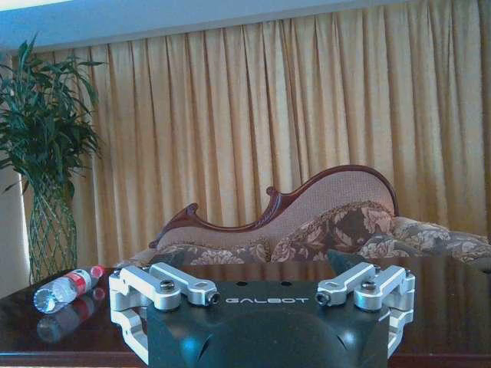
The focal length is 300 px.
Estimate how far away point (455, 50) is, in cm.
241.8
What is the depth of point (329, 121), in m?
2.557
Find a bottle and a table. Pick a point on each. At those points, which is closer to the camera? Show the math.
Bottle: pixel (66, 288), depth ≈ 68.5 cm
Table: pixel (445, 307), depth ≈ 55.7 cm
Compare the depths: 55.7 < 68.5
Closer: table
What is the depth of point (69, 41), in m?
2.525
